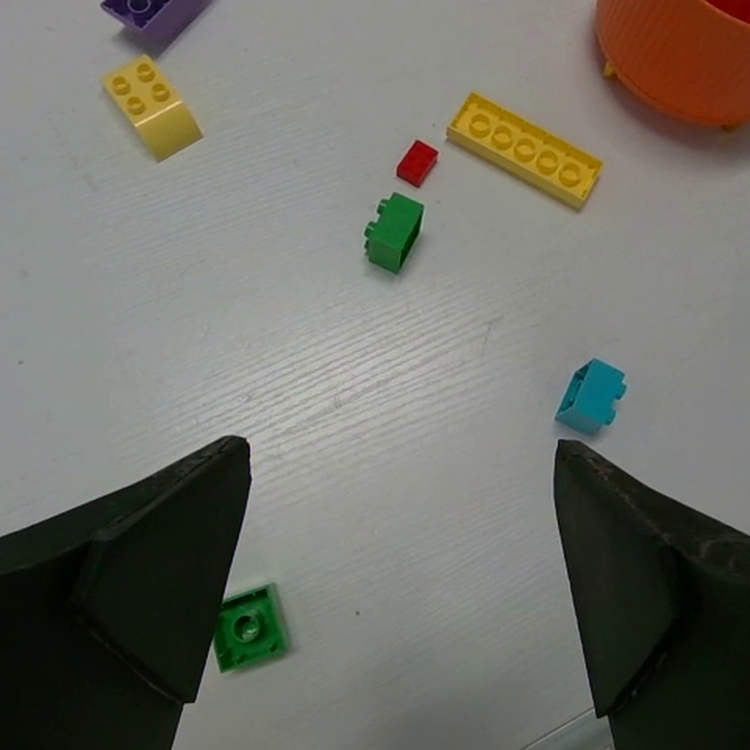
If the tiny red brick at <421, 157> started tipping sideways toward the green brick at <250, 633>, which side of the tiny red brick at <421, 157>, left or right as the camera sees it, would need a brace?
Left.

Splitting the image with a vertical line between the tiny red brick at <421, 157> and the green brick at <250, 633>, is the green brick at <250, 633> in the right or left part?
Left.

